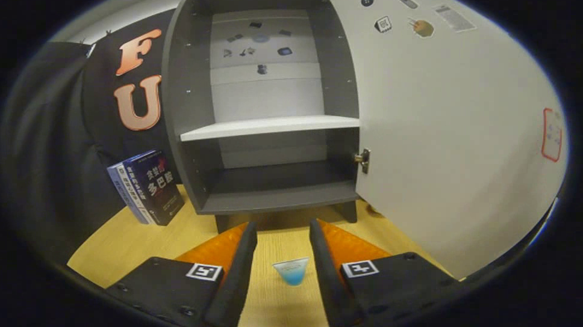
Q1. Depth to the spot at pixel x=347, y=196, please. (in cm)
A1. 49.1 centimetres

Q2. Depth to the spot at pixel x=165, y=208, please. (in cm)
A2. 54.2 centimetres

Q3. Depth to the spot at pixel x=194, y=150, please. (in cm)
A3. 44.6 centimetres

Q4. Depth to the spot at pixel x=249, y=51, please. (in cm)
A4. 56.3 centimetres

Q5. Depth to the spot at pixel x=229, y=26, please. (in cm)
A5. 51.0 centimetres

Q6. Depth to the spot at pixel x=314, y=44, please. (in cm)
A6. 58.0 centimetres

